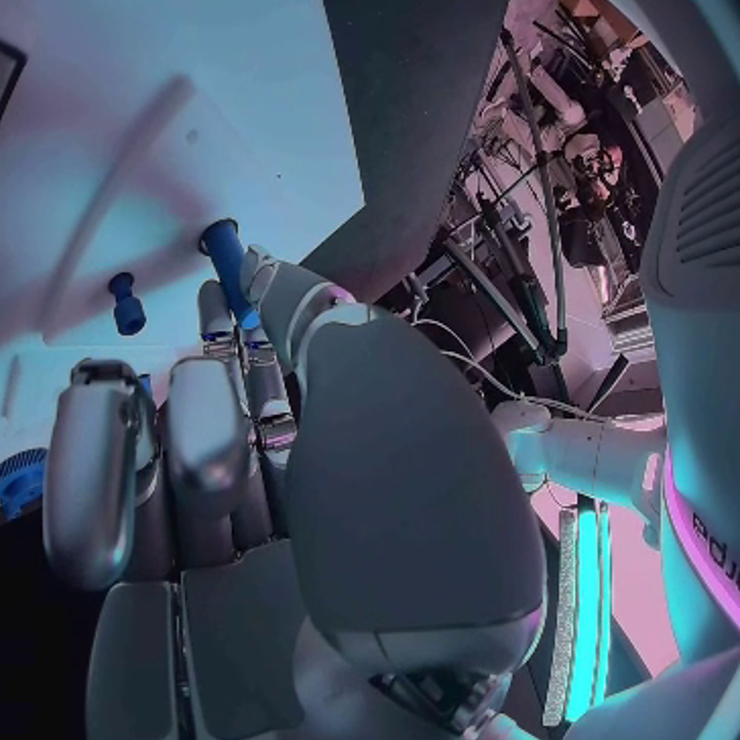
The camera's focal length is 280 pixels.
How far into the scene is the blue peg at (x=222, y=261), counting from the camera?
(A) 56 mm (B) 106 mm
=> (B) 106 mm
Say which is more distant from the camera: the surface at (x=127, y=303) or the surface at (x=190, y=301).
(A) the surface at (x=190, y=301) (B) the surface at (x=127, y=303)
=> (A) the surface at (x=190, y=301)
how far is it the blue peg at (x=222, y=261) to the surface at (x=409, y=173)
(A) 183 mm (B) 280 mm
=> (A) 183 mm
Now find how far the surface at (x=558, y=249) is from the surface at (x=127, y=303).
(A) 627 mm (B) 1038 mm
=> (A) 627 mm
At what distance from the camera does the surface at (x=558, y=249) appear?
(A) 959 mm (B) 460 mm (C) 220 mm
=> (B) 460 mm
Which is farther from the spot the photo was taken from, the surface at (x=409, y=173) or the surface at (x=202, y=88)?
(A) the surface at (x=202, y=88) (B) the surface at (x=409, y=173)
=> (B) the surface at (x=409, y=173)
